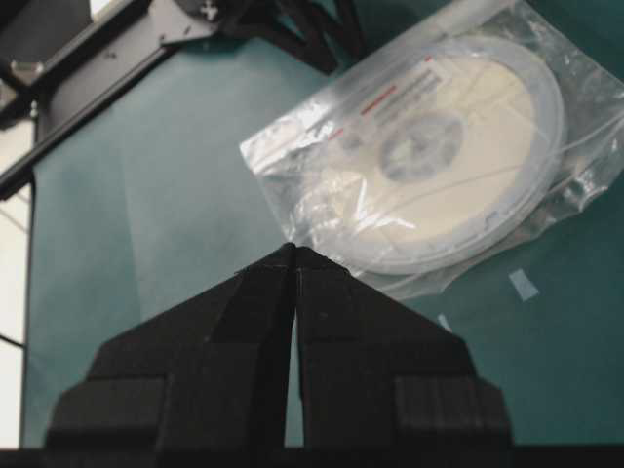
the reel at (487,128) depth estimate (cm) ... 38.9
deeper object, pixel (58,101) vs pixel (146,268) ... pixel (58,101)
the reel at (487,128)–the bag at (293,146) distance (cm) ... 15.1
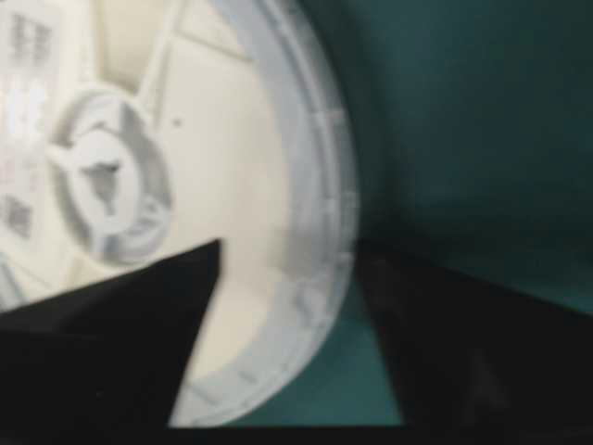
pixel (80,197) depth estimate (cm) ... 21.8
deeper object, pixel (576,163) vs the reel at (315,213) ... reel at (315,213)
pixel (276,38)–the reel at (315,213) distance (cm) ... 4.8
